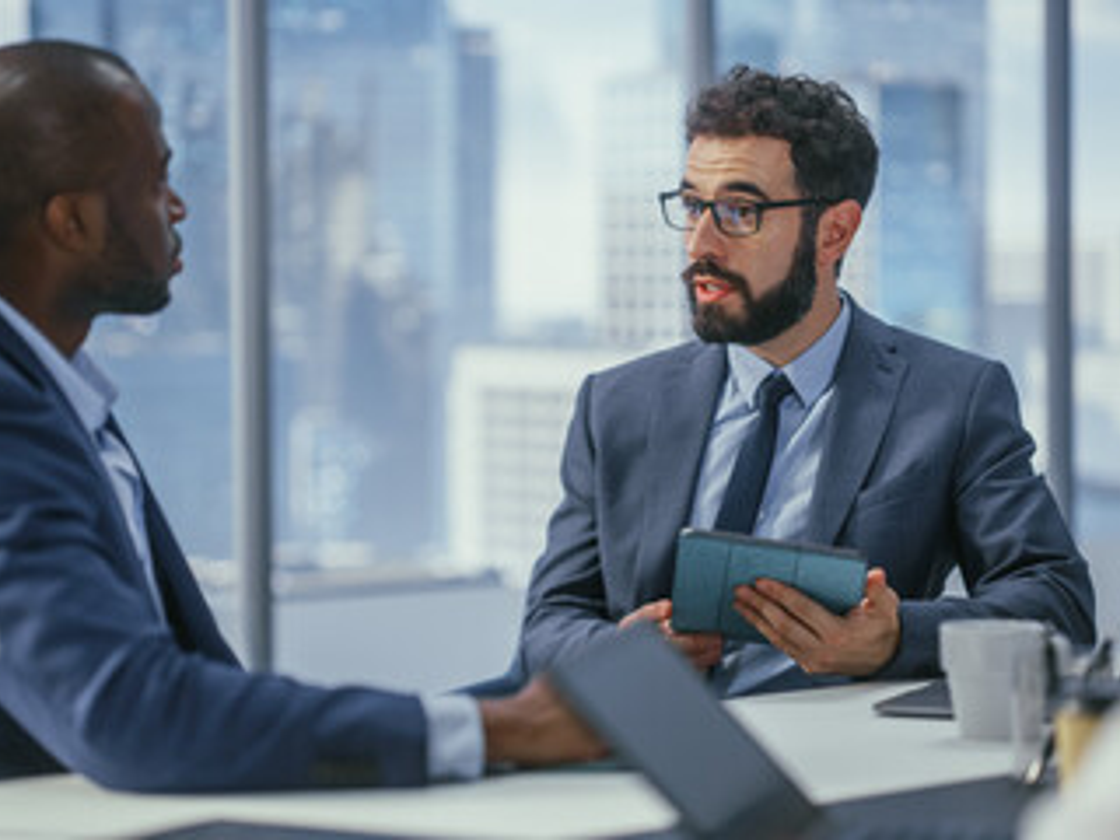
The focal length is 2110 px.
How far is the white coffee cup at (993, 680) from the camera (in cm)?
224.8
